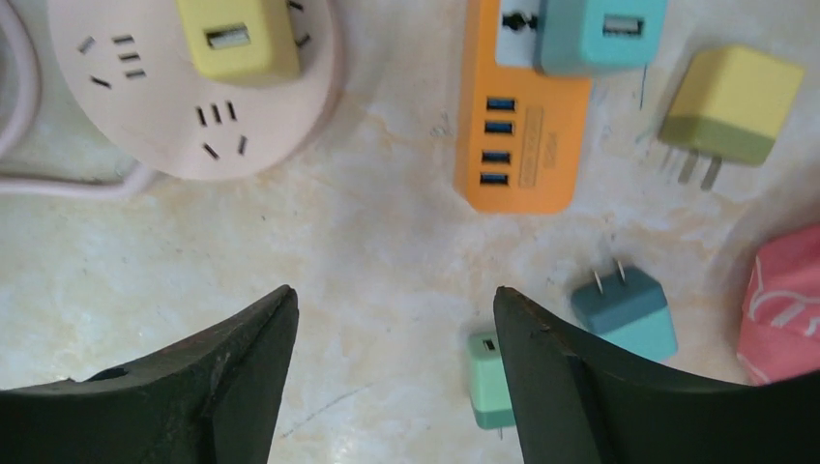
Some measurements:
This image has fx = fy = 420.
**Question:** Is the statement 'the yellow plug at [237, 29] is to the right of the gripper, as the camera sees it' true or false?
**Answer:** False

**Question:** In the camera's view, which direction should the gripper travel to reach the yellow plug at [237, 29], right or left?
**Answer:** Left

